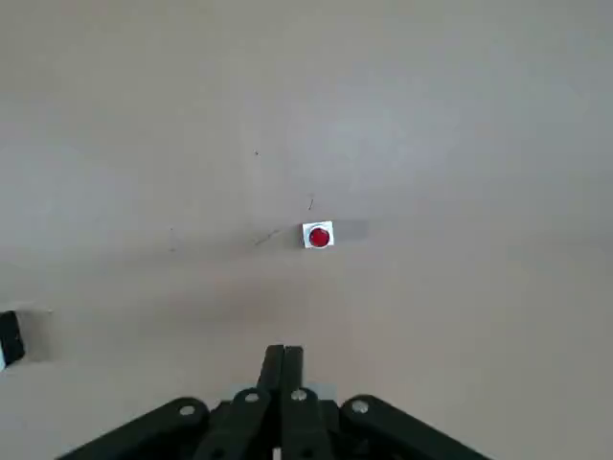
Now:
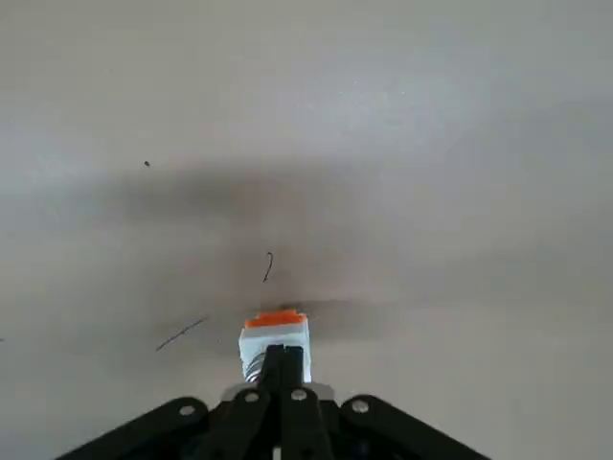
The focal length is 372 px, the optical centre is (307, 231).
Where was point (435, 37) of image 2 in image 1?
[384, 97]
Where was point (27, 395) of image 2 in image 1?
[189, 270]
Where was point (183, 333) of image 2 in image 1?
[269, 236]
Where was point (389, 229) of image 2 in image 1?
[367, 183]
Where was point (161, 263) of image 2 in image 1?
[260, 200]
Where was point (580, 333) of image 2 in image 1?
[463, 235]
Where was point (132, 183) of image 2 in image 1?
[249, 162]
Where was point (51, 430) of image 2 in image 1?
[199, 290]
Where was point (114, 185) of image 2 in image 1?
[241, 163]
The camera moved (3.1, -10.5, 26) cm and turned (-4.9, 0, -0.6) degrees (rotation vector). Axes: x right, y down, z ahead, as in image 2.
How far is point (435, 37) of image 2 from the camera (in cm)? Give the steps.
Same point in image 1: (384, 97)
Lens distortion: small
Corrected for the turn = (384, 97) rotated by (4.9, 0, 0.6) degrees = (388, 61)
Shift in x = 388 − 435 = -47 px
Pixels from centre = 388 − 307 = 81 px
Depth = (focal length × move right − pixels from centre × move ahead) ÷ shift = (372 × 3.1 − 81 × 26) ÷ (-47) = (1153.2 − 2106) ÷ (-47) = -952.8 ÷ (-47) = 20.3 cm
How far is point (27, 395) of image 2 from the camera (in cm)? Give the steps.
Same point in image 1: (189, 270)
Lens distortion: small
Corrected for the turn = (189, 270) rotated by (4.9, 0, 0.6) degrees = (189, 237)
Shift in x = 189 − 27 = 162 px
Pixels from centre = 189 − 307 = -118 px
Depth = (focal length × move right − pixels from centre × move ahead) ÷ shift = (372 × 3.1 − (-118) × 26) ÷ 162 = (1153.2 − (-3068)) ÷ 162 = 4221.2 ÷ 162 = 26.1 cm
